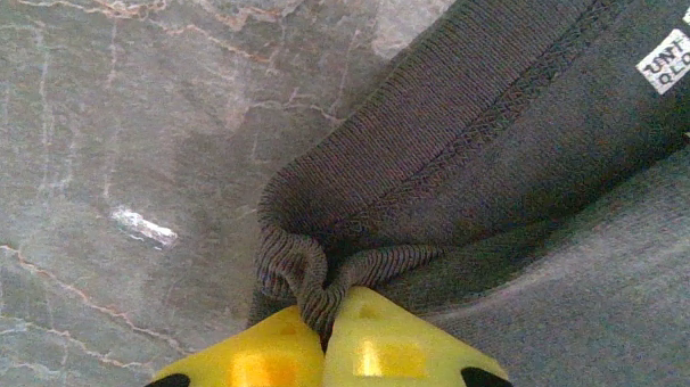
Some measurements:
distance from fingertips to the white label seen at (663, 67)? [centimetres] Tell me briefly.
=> Straight-line range from the fingertips to the white label seen at (663, 67): 8.3 centimetres.
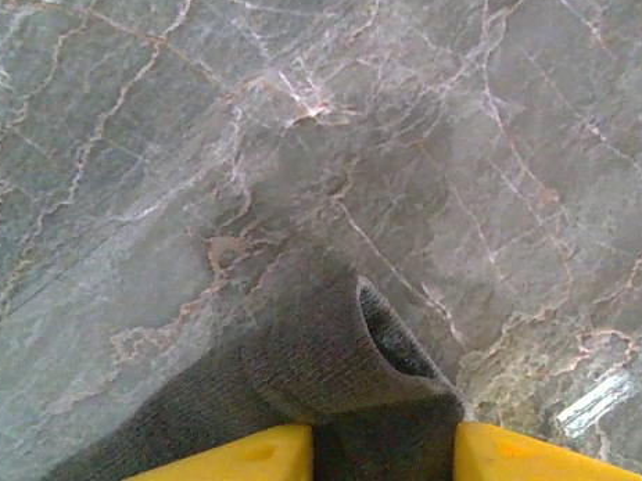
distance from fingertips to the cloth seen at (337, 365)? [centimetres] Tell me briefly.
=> Straight-line range from the fingertips to the cloth seen at (337, 365): 1.7 centimetres.
